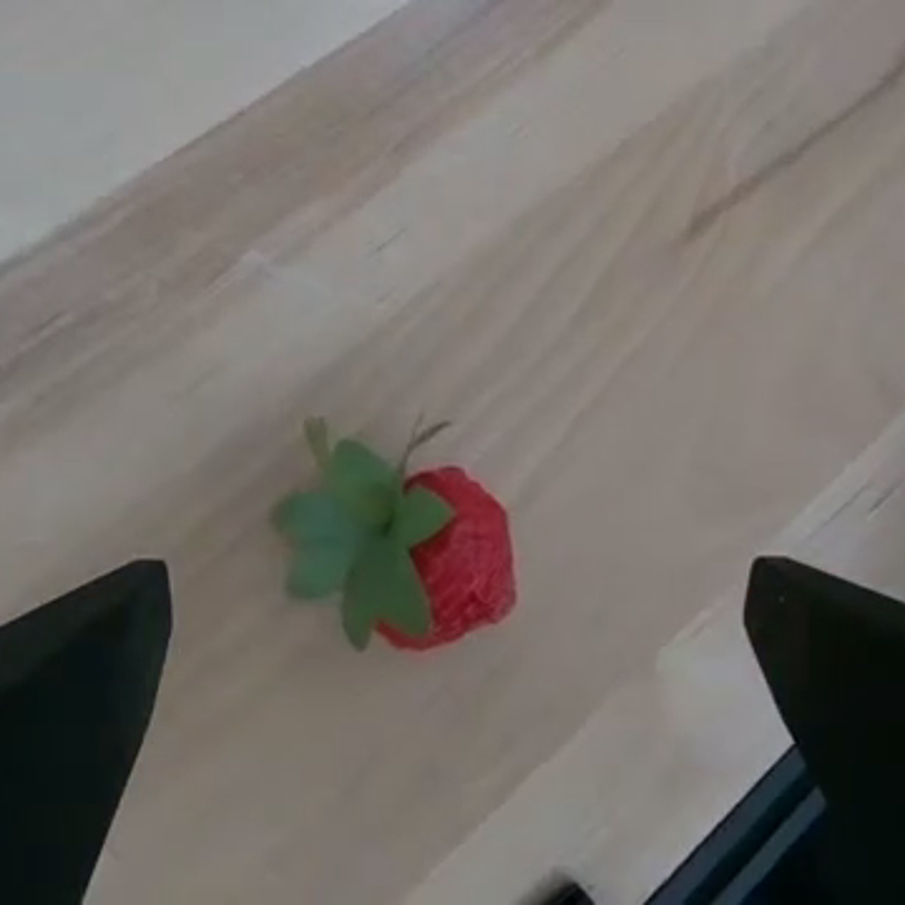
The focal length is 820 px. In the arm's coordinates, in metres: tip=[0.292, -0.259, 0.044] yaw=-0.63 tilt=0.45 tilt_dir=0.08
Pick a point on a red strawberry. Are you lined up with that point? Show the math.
Red strawberry: pixel (426, 554)
Where the gripper would land: (362, 548)
Gap right in the image ≈ 0.009 m
Gap up in the image ≈ -0.001 m
Image right, in the arm's axes = (cos(yaw), sin(yaw)) = (cos(-0.63), sin(-0.63)) = (0.808, -0.589)
Image up, in the arm's axes = (-sin(yaw), cos(yaw)) = (0.589, 0.808)
Move = gap right × image right + gap up × image up = 0.009 × (0.808, -0.589) + (-0.001) × (0.589, 0.808) = (0.007, -0.006) m
Target = tip + move = (0.292, -0.259) + (0.007, -0.006) = (0.299, -0.265) m
Length of the move = √(0.007² + (-0.006)²) = 0.009 m
Lined up (within 0.02 m)? 0.009 < 0.02, so yes
